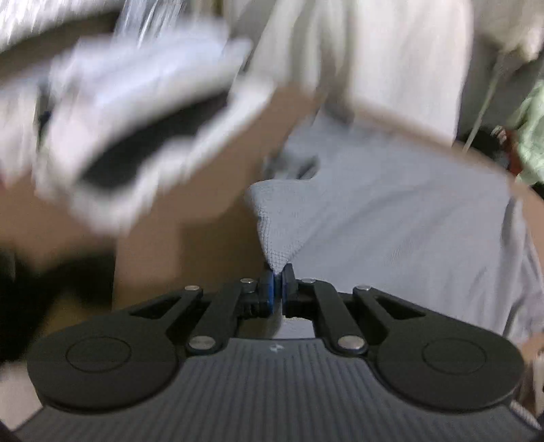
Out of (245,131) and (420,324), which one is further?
(245,131)

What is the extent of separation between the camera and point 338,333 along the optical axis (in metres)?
0.067

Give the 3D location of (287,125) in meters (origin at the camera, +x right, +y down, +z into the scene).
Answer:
(0.028, -0.235, 0.578)

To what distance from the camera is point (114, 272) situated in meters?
0.262

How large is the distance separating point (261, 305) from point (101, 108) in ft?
1.150

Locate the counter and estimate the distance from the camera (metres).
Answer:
(211, 190), 0.387 metres

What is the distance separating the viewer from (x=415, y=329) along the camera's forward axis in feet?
0.206

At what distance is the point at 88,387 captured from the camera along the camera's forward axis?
0.038 metres

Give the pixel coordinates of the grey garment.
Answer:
[391,221]

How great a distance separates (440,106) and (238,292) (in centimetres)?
93.3

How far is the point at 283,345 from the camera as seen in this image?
0.212 feet

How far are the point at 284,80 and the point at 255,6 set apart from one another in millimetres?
580

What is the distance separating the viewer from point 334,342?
0.062 m

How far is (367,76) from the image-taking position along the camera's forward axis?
0.699 metres

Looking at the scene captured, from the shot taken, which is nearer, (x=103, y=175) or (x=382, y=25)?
(x=103, y=175)

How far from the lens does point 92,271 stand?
0.255m

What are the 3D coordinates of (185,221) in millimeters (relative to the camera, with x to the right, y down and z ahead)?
(-125, -3, 336)

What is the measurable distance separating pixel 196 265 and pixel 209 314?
0.227m

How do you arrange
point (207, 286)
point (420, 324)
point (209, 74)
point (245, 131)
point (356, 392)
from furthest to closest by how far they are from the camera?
1. point (245, 131)
2. point (209, 74)
3. point (207, 286)
4. point (420, 324)
5. point (356, 392)
